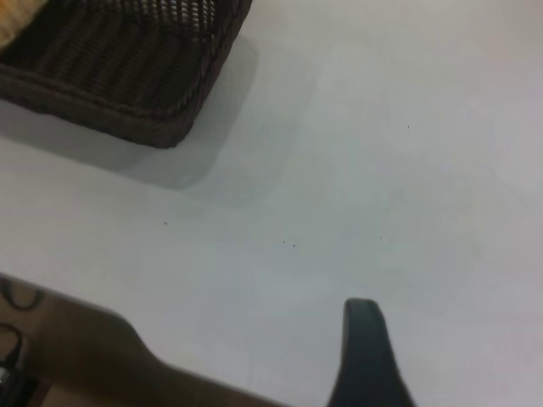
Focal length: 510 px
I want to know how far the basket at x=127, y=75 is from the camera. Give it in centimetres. Approx. 51.8 centimetres
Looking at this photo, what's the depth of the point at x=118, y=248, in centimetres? Approx. 44.7 centimetres
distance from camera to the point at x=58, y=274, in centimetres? Approx. 43.5 centimetres
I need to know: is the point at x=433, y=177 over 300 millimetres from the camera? Yep
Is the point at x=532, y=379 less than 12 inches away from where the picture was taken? Nope
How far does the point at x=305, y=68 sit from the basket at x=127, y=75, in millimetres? Approx. 183 millimetres
